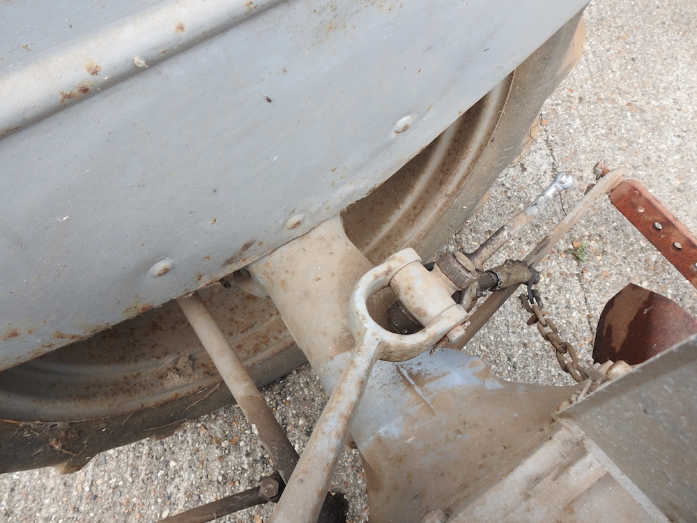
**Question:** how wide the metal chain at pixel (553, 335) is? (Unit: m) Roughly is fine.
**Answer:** 0.02m

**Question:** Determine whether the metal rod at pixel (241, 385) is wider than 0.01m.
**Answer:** Yes

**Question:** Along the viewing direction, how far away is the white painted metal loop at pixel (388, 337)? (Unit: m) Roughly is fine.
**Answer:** 0.70m

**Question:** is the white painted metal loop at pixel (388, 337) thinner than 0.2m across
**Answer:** Yes

